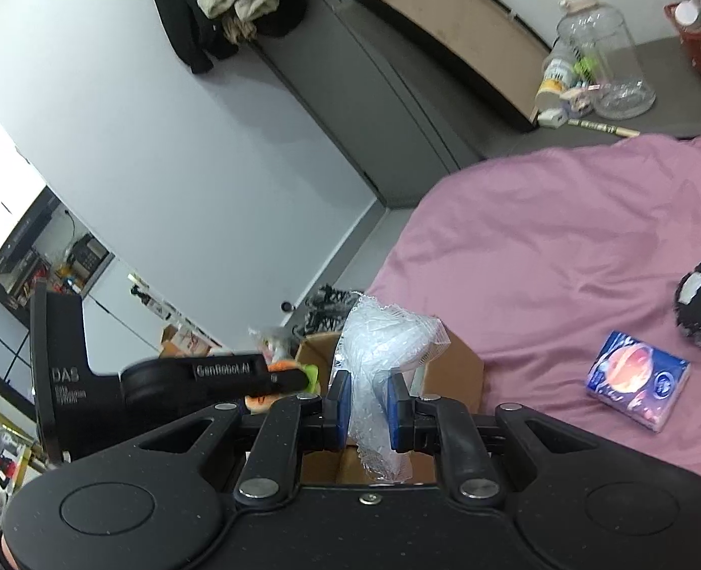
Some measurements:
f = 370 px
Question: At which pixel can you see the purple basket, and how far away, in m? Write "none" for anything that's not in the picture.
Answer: none

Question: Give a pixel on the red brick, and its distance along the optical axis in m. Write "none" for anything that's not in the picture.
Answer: none

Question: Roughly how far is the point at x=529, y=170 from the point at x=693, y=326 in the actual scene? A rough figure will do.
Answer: 0.32 m

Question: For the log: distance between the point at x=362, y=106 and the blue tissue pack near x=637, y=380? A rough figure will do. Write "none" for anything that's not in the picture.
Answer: 1.31 m

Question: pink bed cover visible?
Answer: Yes

